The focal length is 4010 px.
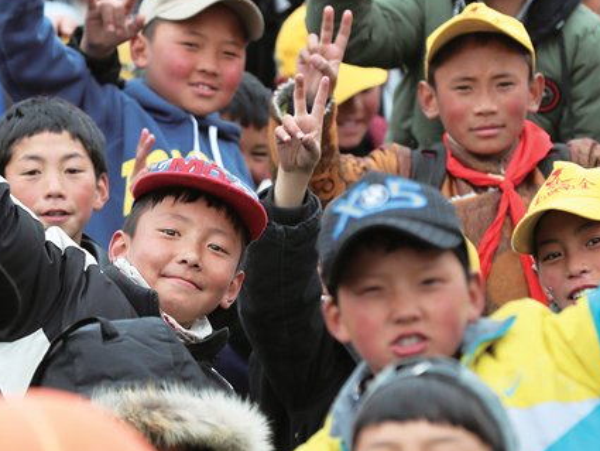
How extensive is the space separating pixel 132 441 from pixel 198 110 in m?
8.05

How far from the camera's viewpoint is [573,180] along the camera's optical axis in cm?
1133

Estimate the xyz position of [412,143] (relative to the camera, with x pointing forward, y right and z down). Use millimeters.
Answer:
(13866, 390, -283)

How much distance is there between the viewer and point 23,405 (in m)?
6.05

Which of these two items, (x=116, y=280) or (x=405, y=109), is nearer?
(x=116, y=280)

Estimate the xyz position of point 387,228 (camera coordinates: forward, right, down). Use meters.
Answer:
(8.55, 0.19, 0.01)

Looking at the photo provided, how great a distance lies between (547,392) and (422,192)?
52cm

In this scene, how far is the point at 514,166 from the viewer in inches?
486

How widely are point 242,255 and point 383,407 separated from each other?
167 inches

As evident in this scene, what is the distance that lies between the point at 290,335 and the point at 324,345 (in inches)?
8.6

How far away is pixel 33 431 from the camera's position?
5.88 m

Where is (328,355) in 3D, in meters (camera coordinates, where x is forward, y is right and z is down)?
(10.79, 0.08, 0.35)

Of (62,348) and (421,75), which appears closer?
(62,348)

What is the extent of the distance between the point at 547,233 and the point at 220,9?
3109mm

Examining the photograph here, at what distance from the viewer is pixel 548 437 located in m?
8.54

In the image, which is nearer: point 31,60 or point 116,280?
point 116,280

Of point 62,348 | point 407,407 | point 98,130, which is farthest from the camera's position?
point 98,130

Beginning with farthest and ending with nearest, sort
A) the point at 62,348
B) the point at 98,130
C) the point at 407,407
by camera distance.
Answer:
the point at 98,130, the point at 62,348, the point at 407,407

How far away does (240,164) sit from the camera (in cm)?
1413

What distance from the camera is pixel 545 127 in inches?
547

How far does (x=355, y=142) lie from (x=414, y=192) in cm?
666

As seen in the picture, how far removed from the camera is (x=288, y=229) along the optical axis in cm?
1023

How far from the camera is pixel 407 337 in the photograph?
28.1 feet
